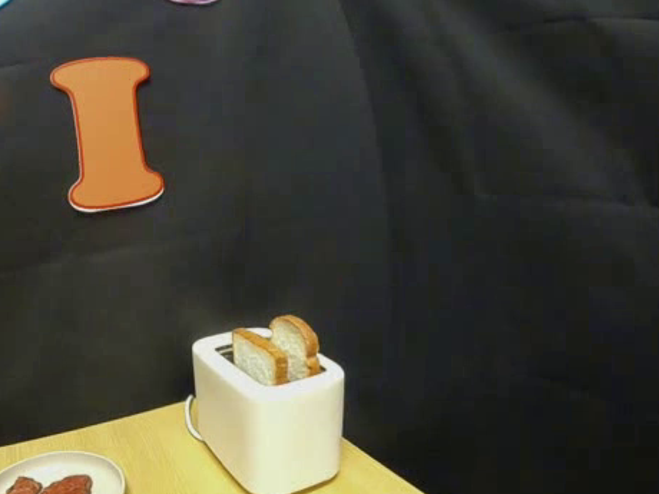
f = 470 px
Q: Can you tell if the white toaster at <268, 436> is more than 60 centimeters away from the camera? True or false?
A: false
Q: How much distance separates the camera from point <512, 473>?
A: It's roughly 72.6 centimeters from the lens.
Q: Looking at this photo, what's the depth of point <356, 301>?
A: The camera is 91.4 centimeters from point <356, 301>.
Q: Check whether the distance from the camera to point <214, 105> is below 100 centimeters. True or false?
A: true
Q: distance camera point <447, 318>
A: About 84.8 centimeters.
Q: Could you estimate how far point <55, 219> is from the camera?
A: About 59.0 centimeters from the camera.
